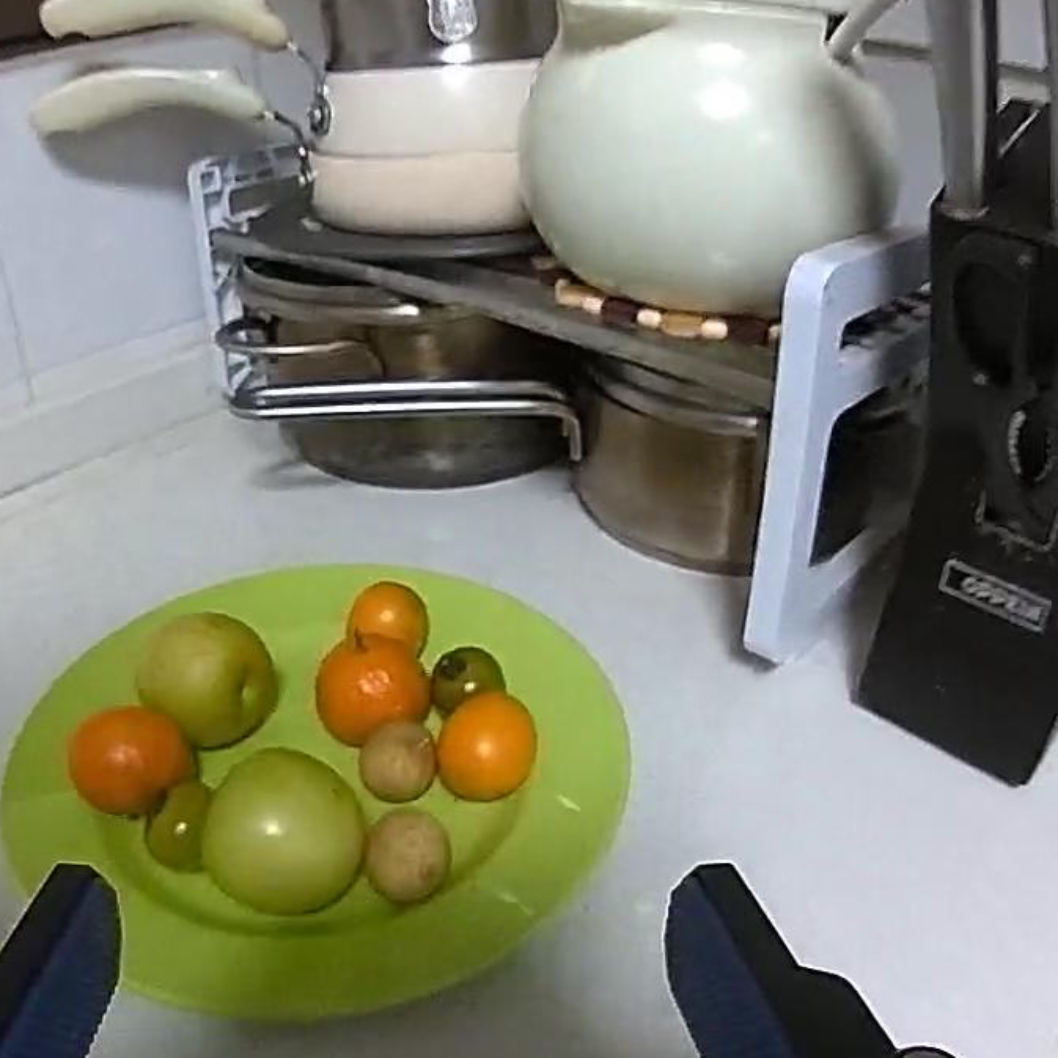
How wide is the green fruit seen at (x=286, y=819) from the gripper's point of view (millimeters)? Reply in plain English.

The true width of the green fruit seen at (x=286, y=819) is 46 mm.

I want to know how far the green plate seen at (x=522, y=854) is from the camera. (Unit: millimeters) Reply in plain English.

From the lens, the green plate seen at (x=522, y=854) is about 290 mm away.

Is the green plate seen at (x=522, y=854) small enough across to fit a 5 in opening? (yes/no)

No.

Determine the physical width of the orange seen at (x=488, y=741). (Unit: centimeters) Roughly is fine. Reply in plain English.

The width across the orange seen at (x=488, y=741) works out to 3 cm.

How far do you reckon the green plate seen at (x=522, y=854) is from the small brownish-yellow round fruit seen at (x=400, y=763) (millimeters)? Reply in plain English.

The straight-line distance between the green plate seen at (x=522, y=854) and the small brownish-yellow round fruit seen at (x=400, y=763) is 50 mm.

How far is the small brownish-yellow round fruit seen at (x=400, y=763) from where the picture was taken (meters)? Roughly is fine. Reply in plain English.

In camera coordinates, the small brownish-yellow round fruit seen at (x=400, y=763) has a depth of 0.31 m.

